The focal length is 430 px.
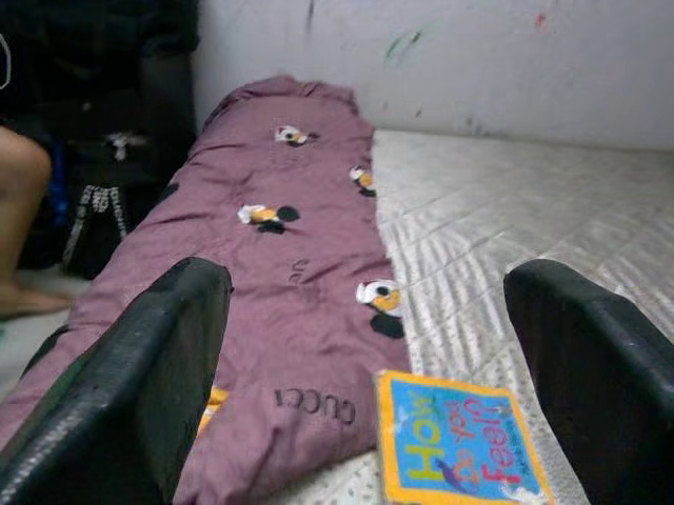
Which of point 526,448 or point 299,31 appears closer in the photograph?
point 526,448

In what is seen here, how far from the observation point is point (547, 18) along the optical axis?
1.315 meters

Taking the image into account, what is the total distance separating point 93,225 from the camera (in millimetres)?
1181

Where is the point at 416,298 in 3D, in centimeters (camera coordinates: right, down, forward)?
(12.1, 7.2, 64.3)

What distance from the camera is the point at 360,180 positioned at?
3.335ft

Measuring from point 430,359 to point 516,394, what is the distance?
105mm

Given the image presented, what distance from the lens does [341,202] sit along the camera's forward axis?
2.992ft

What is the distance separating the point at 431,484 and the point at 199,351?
39.2cm

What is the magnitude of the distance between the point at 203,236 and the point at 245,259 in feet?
0.343

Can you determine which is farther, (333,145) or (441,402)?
(333,145)

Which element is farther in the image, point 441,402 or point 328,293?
point 328,293

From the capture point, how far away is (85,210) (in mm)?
1154

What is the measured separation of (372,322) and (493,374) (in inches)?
6.55

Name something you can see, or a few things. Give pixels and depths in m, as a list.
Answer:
- colourful picture book (457, 449): 0.430 m
- blanket (270, 296): 0.616 m

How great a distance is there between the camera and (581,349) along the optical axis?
0.074 m

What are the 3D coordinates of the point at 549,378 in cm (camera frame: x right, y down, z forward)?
(4.3, 2.6, 8.6)

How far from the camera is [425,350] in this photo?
0.551 m

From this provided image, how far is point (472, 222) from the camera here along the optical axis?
2.972 feet
